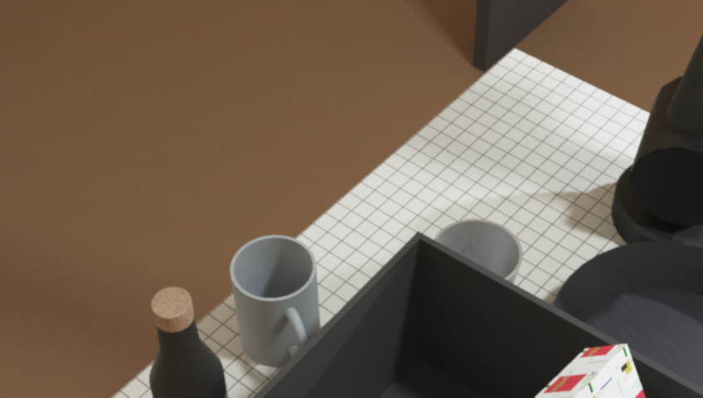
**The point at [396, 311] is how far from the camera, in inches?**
41.8

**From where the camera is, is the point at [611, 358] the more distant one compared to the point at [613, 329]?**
No

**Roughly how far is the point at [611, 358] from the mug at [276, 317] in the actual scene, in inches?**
13.0

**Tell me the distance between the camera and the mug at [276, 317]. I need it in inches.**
43.1

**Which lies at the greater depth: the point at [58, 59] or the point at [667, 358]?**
point at [58, 59]

